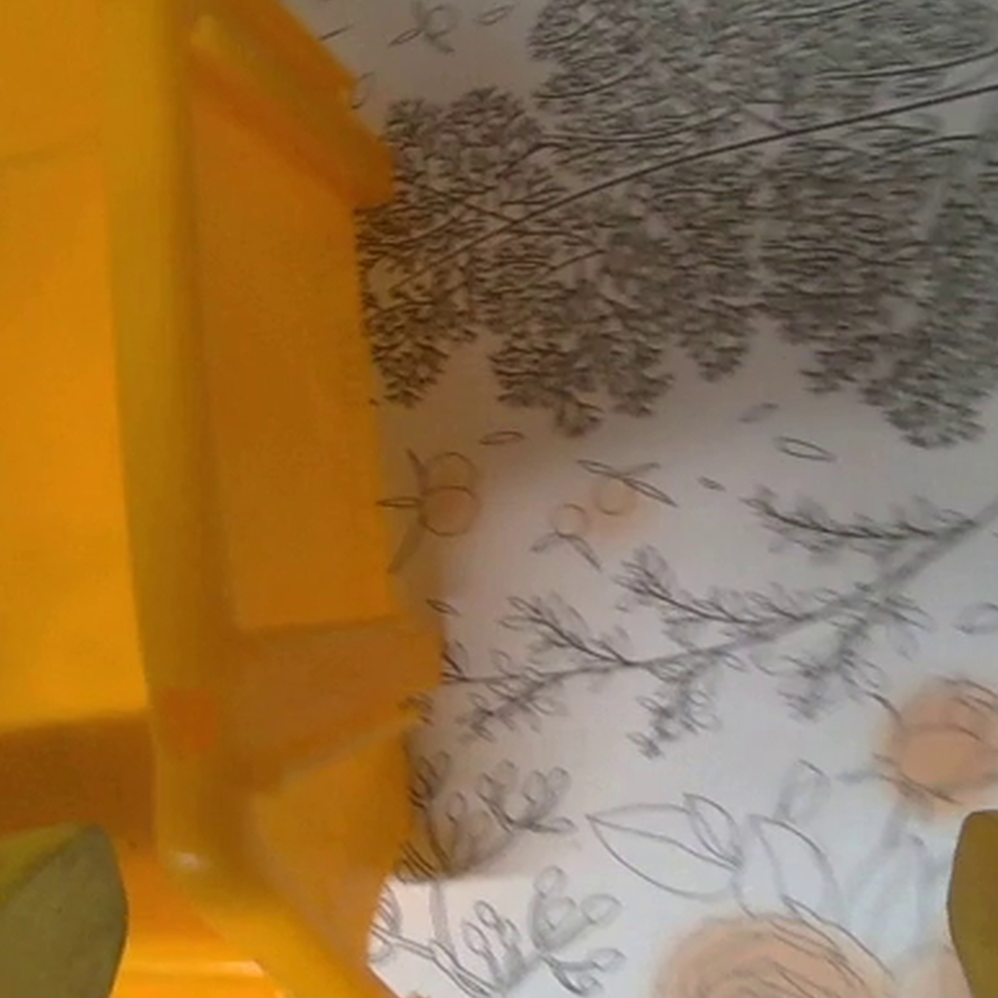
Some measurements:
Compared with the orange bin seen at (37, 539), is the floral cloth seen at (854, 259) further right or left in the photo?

Right.

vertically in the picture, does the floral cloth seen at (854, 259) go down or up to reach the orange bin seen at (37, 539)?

Down.

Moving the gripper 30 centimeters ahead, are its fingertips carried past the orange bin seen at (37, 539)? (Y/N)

Y.

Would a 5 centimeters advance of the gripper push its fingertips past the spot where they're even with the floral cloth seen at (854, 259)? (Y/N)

N.

